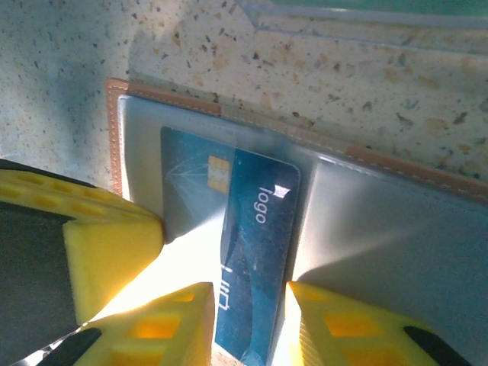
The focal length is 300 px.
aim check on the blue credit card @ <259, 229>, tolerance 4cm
yes
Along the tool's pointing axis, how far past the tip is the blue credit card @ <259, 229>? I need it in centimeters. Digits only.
1.4
